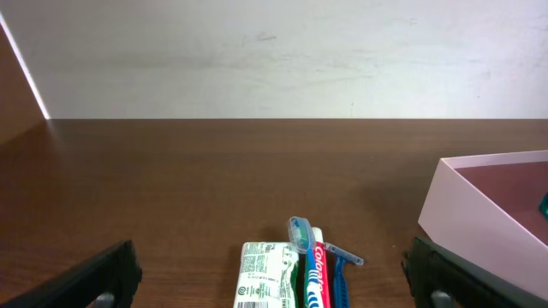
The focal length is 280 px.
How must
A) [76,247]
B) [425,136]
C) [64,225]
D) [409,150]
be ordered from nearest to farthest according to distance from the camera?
[76,247] < [64,225] < [409,150] < [425,136]

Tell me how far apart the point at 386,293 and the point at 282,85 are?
0.446 meters

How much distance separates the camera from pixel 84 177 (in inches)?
17.29

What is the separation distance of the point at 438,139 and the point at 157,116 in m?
0.606

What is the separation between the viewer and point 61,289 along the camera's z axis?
0.062 m

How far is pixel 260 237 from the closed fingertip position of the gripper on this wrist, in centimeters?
23.9

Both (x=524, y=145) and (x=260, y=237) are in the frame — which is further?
(x=524, y=145)

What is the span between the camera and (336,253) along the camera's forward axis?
0.944 ft

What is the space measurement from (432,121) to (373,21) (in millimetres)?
257

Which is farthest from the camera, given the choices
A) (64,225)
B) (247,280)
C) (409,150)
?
(409,150)

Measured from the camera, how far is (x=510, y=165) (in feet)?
0.990

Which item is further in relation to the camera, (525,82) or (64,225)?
(525,82)

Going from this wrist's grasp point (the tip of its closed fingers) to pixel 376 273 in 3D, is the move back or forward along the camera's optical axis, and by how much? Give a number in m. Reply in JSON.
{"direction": "forward", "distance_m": 0.187}

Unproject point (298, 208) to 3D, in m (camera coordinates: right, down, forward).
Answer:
(0.031, 0.071, 0.370)

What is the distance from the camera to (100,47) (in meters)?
0.570

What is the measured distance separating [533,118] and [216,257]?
2.425 ft

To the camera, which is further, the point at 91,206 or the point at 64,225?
the point at 91,206

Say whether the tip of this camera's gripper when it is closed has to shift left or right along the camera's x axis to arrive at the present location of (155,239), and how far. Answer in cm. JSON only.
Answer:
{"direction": "left", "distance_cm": 14.0}

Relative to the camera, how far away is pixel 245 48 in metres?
0.562

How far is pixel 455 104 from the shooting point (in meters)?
0.605

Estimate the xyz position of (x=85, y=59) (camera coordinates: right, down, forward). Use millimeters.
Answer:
(-402, -203, 583)

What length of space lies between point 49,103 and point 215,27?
1.425 feet

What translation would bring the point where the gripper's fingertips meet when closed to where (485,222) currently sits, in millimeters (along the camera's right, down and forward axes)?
(185, 26, 146)

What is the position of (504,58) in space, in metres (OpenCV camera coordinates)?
(0.462, -0.194, 0.553)

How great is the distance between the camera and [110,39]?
1.841 ft

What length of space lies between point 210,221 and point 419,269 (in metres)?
0.297

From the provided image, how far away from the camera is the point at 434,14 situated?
51.8 cm
